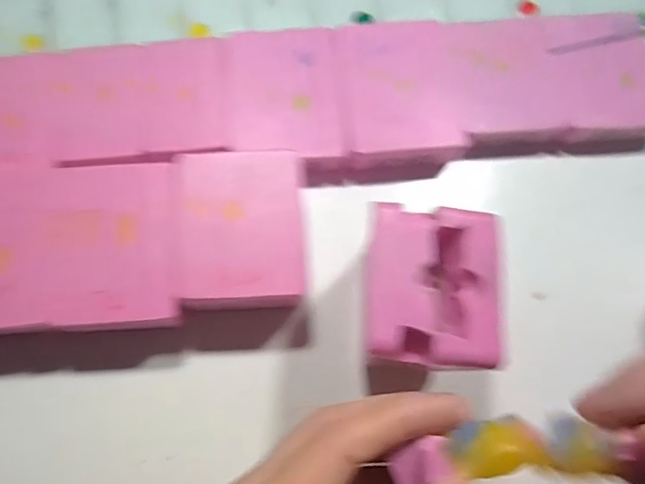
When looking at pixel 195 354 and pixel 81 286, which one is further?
pixel 195 354

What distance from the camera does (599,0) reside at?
29.6 cm

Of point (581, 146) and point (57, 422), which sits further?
point (581, 146)

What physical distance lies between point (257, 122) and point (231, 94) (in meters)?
0.021

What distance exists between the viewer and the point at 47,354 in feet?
0.721

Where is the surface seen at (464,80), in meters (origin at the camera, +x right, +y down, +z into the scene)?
(0.072, -0.084, 0.255)

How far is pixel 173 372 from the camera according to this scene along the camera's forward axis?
8.89 inches

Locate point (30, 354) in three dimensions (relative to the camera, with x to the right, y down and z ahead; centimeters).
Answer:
(-13.6, 5.2, 21.9)

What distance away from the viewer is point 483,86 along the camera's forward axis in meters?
0.256

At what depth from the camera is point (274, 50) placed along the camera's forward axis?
0.830ft

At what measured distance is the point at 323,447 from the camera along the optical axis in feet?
0.474

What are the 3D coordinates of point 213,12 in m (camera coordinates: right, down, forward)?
(-0.064, -0.134, 0.274)

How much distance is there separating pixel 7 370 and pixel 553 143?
0.294 metres

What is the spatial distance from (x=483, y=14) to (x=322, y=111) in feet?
0.396

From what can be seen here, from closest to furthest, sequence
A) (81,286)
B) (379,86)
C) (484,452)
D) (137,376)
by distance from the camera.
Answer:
(484,452), (81,286), (137,376), (379,86)

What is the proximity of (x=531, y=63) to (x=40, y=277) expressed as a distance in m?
0.262

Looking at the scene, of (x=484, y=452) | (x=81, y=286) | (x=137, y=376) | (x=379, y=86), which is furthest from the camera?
(x=379, y=86)

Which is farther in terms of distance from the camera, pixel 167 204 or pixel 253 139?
pixel 253 139

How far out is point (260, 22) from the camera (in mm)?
274

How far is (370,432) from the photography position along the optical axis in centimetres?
14.9

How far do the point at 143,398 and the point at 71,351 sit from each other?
41 millimetres

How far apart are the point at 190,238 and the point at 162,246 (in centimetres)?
1.3

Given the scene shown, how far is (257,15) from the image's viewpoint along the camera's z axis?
276 millimetres
